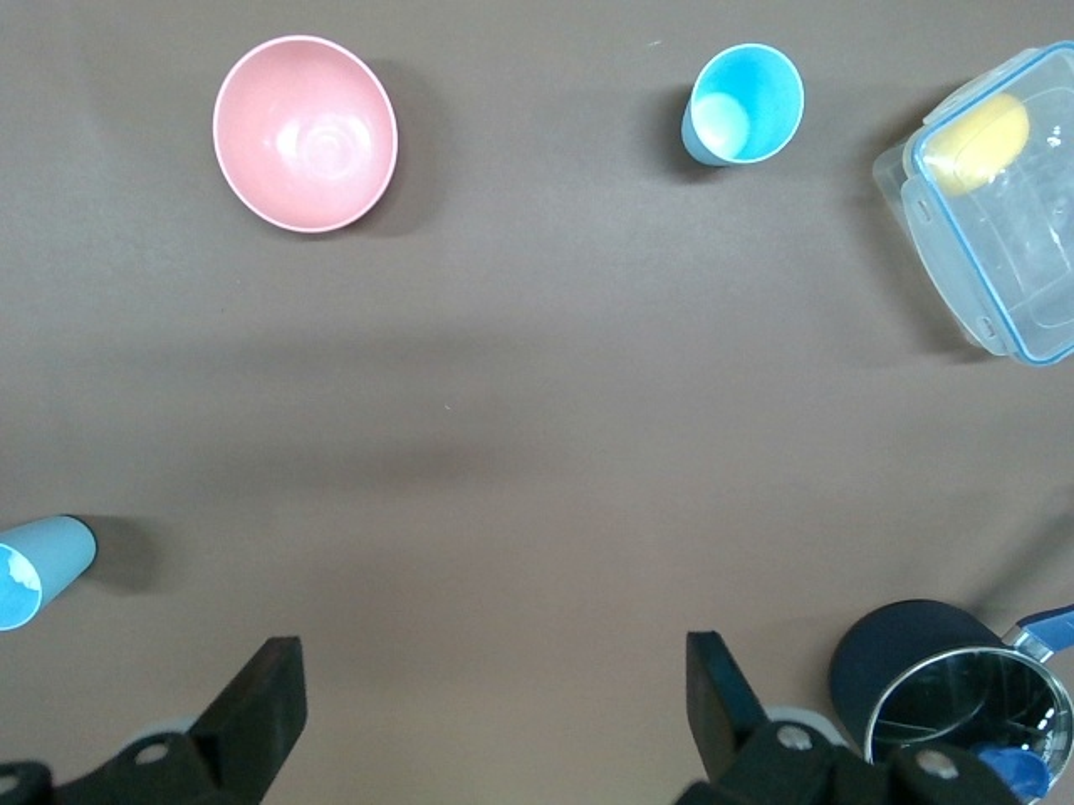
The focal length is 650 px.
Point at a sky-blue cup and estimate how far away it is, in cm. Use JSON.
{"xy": [747, 99], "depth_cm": 49.4}
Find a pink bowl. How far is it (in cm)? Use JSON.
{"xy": [304, 118], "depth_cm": 49.7}
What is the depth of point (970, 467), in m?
0.57
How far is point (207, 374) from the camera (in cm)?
55.8
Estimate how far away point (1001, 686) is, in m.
0.57
